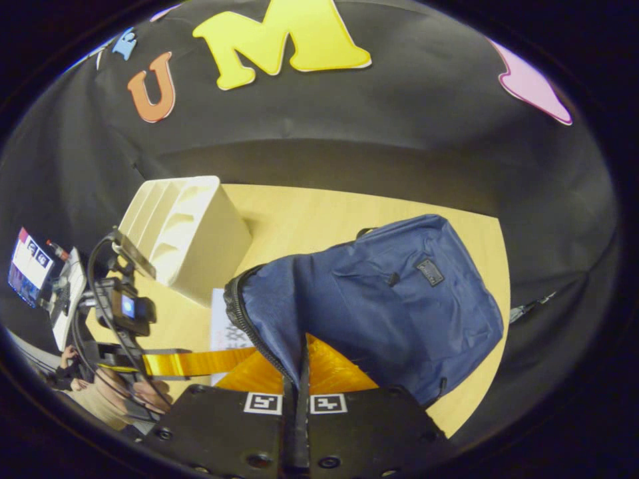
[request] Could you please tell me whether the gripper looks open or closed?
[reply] Mostly closed
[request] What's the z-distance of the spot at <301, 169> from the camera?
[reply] 485 mm
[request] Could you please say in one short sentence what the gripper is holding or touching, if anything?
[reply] The gripper is pinching the edge of a dark blue zippered bag.
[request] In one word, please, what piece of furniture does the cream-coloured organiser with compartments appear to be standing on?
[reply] Table
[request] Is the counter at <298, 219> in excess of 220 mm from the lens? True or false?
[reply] True
